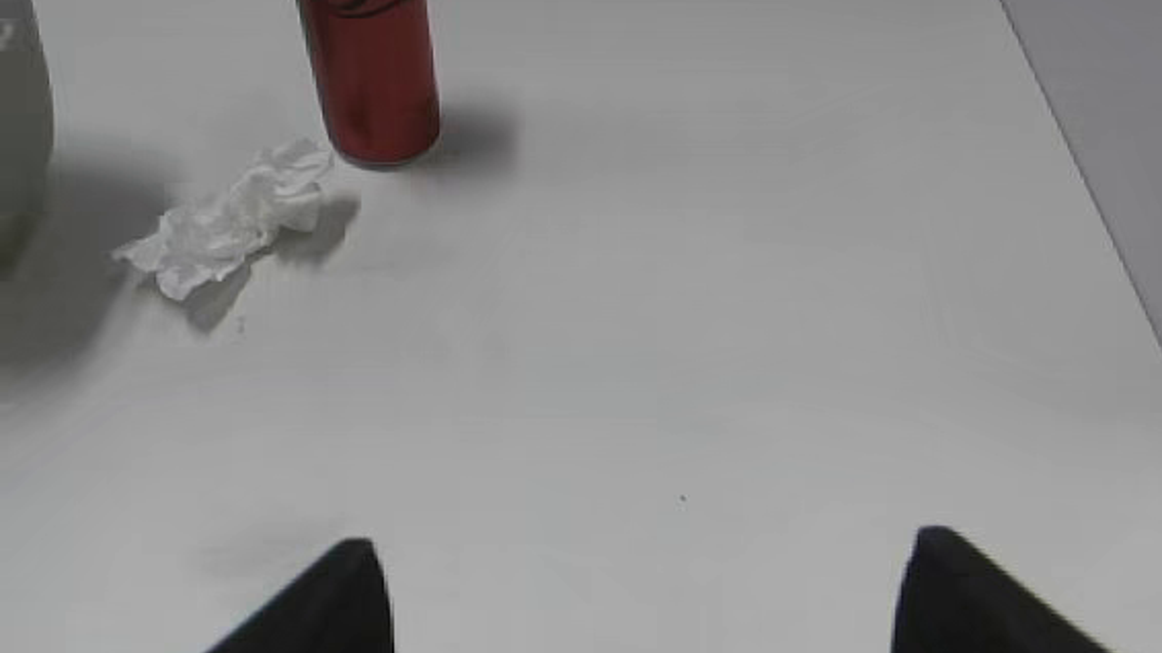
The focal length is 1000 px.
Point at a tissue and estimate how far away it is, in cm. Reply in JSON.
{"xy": [208, 239], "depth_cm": 42.6}
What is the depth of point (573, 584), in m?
0.357
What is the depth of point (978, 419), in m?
0.412
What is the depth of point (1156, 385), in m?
0.428
